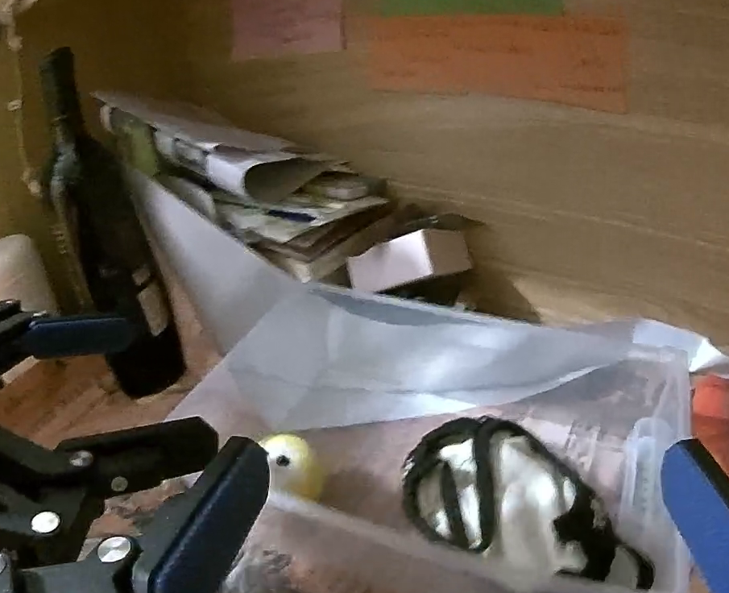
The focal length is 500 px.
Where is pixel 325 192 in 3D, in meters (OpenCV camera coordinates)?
(-0.034, -0.085, 0.400)

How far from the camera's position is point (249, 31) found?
0.442 metres

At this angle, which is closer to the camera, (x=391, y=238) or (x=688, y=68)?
(x=688, y=68)

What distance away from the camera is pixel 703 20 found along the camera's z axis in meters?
0.217

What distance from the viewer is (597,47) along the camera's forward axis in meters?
0.270

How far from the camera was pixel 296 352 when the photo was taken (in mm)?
351

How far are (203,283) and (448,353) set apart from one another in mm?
191

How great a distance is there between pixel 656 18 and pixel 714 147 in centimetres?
9.3

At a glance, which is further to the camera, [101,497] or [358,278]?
[358,278]

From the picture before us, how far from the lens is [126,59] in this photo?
0.444 m

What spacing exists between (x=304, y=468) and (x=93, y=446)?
0.496 ft

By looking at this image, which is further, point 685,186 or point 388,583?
point 685,186

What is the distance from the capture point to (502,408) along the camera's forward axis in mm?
325

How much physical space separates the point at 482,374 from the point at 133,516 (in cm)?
26.0

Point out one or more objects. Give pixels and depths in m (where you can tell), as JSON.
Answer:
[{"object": "dark bottle", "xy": [105, 237], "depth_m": 0.350}, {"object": "clear plastic box", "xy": [654, 591]}]

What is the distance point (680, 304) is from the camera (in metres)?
0.310

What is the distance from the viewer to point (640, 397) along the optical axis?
27.1 centimetres

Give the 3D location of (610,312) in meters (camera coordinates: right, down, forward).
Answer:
(0.189, 0.012, 0.350)
